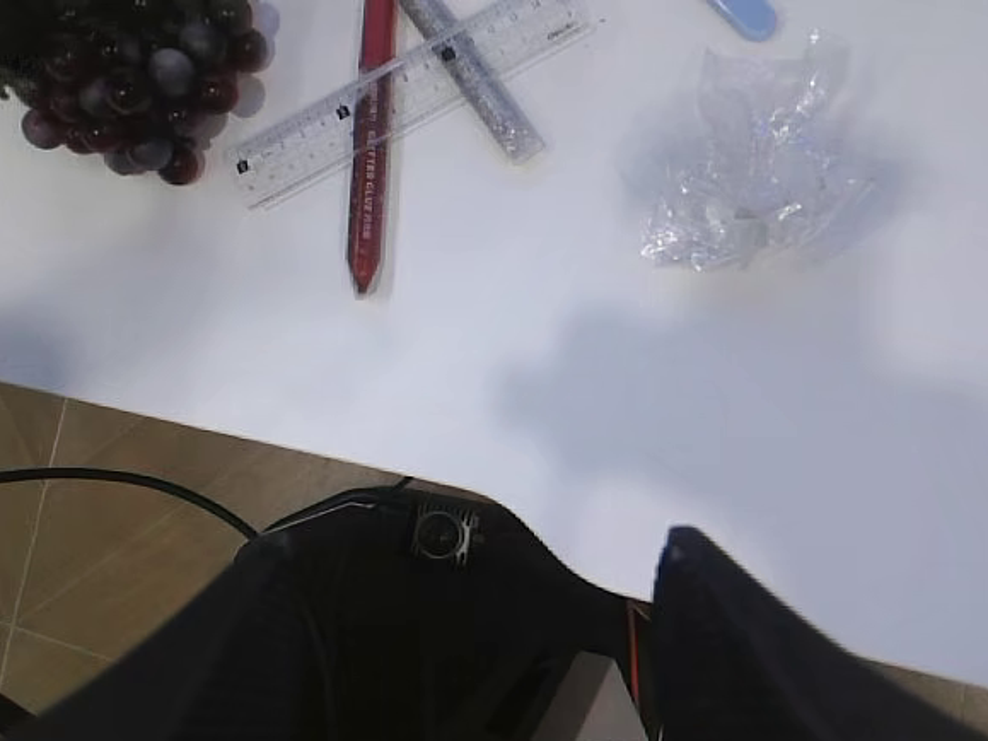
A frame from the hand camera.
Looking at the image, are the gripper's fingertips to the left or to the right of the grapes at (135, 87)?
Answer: right
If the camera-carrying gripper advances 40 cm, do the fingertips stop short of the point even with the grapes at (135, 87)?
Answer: no
